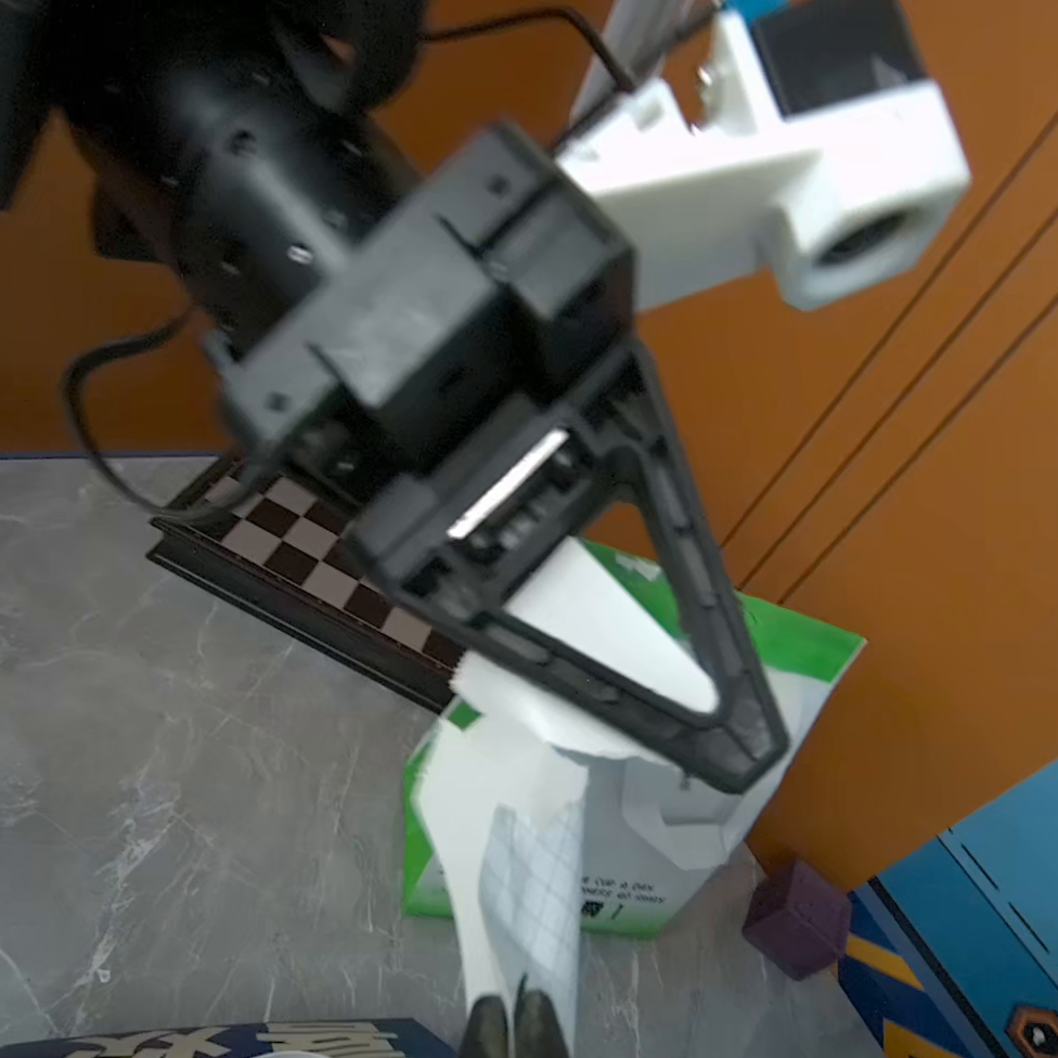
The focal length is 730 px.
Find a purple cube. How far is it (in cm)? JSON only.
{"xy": [798, 919], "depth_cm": 56.8}
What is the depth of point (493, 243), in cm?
11.0
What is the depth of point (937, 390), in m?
0.513
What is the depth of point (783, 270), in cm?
15.4
